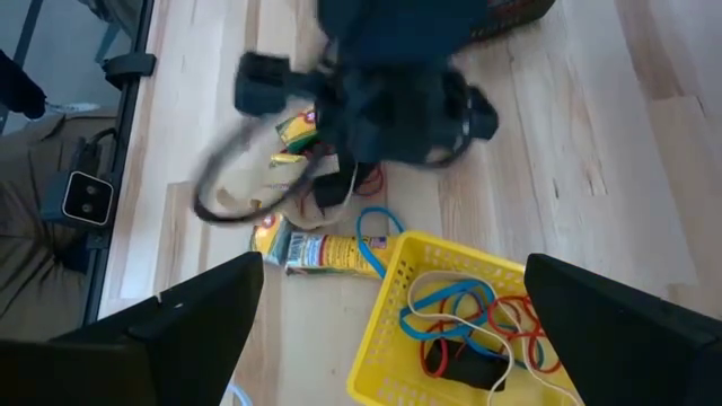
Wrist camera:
EE-frame vertical error the yellow basket near (389, 381) (mm; count up as positive): -151
fingers to the yellow basket near (389, 381) forward along the gripper's pointing direction (mm): 100
L/R of the yellow packet near (322, 254) w.r.t. gripper: left
gripper approach offset of the yellow packet near (322, 254) (mm): 161
